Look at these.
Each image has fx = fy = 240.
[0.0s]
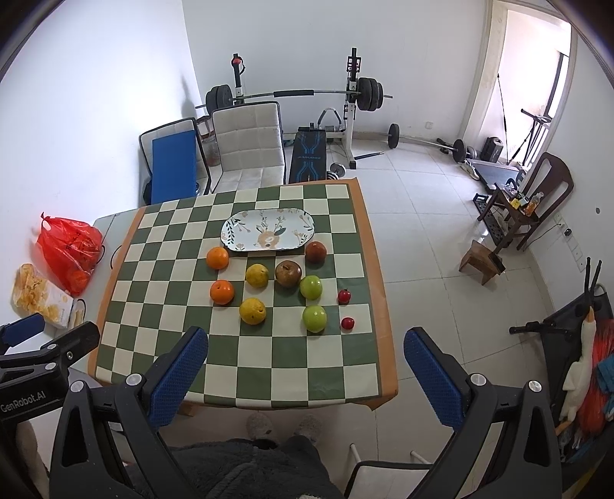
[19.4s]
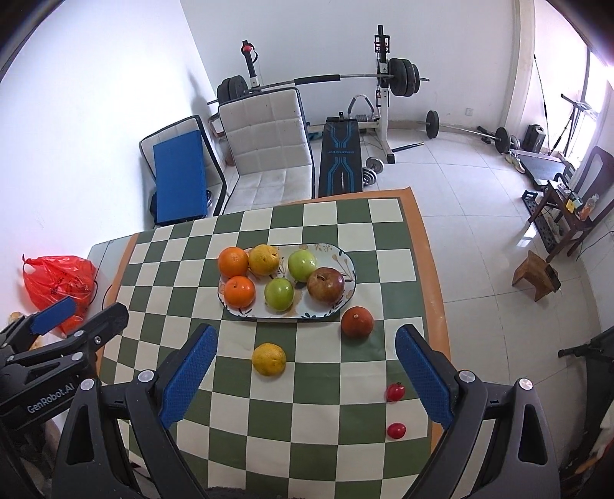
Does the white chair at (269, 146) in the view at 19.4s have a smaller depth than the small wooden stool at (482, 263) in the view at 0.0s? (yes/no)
yes
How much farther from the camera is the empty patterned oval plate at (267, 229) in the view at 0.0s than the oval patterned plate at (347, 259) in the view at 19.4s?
237 mm
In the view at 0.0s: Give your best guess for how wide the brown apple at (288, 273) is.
64 mm
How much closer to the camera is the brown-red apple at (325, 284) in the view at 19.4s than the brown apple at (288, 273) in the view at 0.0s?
165 mm
